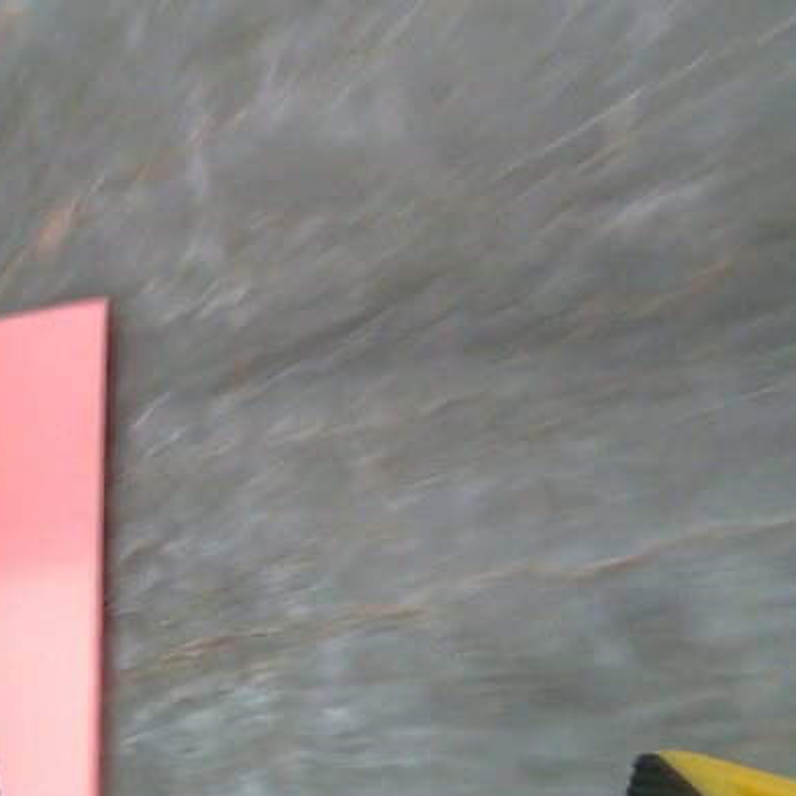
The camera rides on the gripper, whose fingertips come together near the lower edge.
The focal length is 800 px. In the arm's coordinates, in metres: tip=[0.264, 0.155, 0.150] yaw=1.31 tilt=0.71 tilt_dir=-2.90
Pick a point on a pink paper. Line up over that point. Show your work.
Pink paper: at (3, 427)
Spot straight below the gripper: (502, 684)
Error right in the image ~ -0.174 m
Error up in the image ~ 0.086 m
Image right, in the arm's axes = (cos(yaw), sin(yaw)) = (cos(1.31), sin(1.31)) = (0.258, 0.966)
Image up, in the arm's axes = (-sin(yaw), cos(yaw)) = (-0.966, 0.258)
Move = error right * image right + error up * image up = -0.174 * (0.258, 0.966) + 0.086 * (-0.966, 0.258) = (-0.128, -0.146) m
Target = tip + move = (0.264, 0.155) + (-0.128, -0.146) = (0.136, 0.009) m
Distance to move = sqrt((-0.128)**2 + (-0.146)**2) = 0.194 m
Lined up already (within 0.02 m)? 0.194 >= 0.02, so no
